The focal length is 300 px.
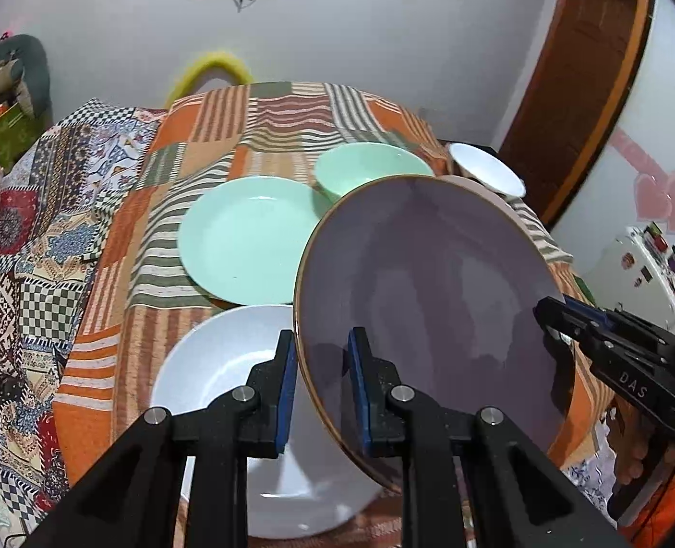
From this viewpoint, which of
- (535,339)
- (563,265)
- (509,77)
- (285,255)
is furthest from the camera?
(509,77)

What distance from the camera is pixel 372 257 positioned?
0.502 feet

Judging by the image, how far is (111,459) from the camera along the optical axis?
0.147 feet

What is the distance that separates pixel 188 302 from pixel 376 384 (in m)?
0.228

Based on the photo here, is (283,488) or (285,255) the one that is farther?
(285,255)

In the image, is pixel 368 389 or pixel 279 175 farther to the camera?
pixel 279 175

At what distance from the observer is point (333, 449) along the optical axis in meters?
0.200

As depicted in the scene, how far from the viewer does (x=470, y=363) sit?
0.151 meters

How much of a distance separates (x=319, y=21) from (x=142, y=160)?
3.760 ft

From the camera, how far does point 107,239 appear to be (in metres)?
0.353

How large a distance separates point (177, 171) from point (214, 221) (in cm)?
24.0

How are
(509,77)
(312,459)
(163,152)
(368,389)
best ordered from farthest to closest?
(509,77) → (163,152) → (312,459) → (368,389)

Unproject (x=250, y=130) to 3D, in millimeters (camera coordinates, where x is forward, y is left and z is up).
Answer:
(522, 172, 285)

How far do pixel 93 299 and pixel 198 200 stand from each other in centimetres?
20.3

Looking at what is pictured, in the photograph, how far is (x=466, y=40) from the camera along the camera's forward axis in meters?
1.269

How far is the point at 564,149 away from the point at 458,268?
7.016ft

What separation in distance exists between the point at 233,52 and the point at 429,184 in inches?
55.63

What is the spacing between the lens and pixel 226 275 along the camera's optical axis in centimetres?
27.8

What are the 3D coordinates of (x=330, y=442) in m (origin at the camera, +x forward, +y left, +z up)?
(0.204, 0.005, -0.132)

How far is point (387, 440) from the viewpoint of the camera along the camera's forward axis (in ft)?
0.221

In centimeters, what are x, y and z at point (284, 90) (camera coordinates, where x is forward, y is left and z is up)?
(64.0, 13.2, 46.8)

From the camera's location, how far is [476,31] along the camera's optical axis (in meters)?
1.223

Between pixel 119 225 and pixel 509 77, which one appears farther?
pixel 509 77
